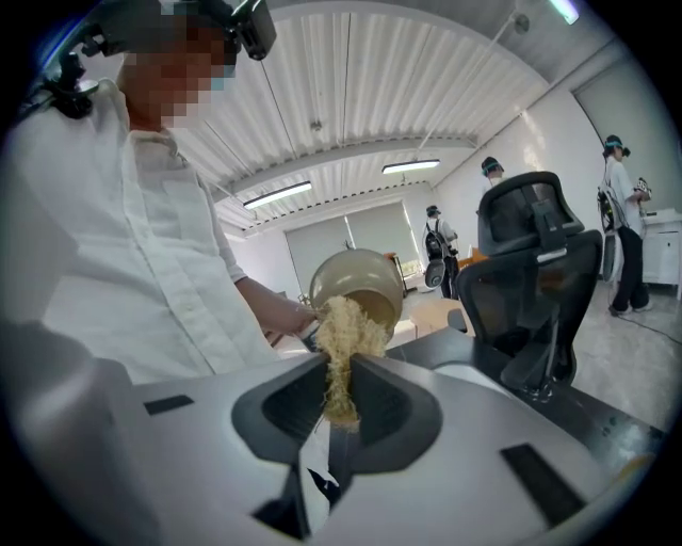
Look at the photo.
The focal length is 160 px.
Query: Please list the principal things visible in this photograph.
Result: People, office chair, bowl-like vessel, fibrous tan bundle, gripper, ceiling lights
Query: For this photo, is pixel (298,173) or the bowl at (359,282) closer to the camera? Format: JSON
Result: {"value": "bowl at (359,282)"}
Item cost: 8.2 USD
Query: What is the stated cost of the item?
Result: 8.2 USD
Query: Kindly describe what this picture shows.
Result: A gripper holds a fibrous tan bundle near a beige, bowl-like vessel beside a person in a white shirt, while other people wearing headgear stand in the background of a bright room.
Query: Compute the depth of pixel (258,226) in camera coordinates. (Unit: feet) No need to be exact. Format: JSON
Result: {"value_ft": 12}
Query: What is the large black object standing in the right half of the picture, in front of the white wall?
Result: It is a black office chair with a headrest.
